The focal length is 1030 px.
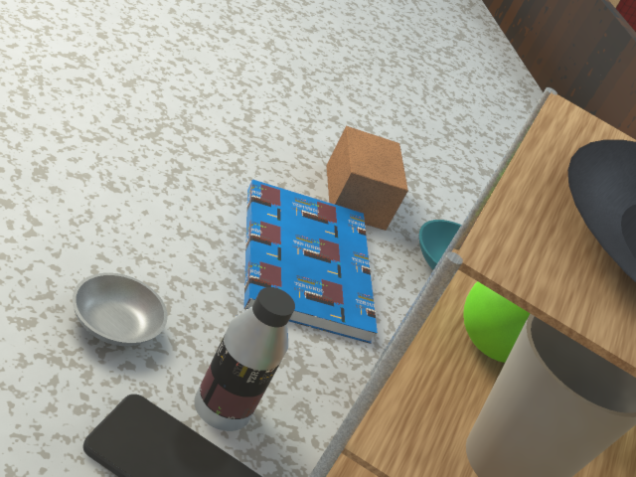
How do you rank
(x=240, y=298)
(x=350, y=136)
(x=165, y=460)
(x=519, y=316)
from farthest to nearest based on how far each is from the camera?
(x=350, y=136)
(x=240, y=298)
(x=165, y=460)
(x=519, y=316)

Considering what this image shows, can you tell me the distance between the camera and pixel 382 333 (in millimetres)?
1004

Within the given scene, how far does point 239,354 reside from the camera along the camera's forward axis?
78.3 cm

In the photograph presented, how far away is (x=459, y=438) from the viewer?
2.239 feet

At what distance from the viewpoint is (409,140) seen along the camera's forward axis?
1324 mm

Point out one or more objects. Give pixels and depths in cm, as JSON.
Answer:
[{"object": "box", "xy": [367, 176], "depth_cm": 109.7}, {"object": "book", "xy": [310, 259], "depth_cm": 102.3}]

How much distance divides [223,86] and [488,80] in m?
0.498

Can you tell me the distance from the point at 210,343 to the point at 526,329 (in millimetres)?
359

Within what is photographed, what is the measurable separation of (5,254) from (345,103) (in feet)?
1.878

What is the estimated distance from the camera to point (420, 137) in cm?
134.2

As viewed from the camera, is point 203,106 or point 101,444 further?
point 203,106

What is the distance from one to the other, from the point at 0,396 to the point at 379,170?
49.9 centimetres

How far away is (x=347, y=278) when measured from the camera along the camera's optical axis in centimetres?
102.3

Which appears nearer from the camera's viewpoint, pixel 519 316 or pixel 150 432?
pixel 519 316

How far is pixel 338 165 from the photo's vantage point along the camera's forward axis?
1.147 meters

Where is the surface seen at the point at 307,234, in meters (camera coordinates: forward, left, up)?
(1.054, 0.011, 0.005)

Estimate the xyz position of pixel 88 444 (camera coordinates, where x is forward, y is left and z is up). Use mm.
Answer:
(758, 169, -152)

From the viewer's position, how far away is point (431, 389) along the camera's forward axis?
0.710 meters
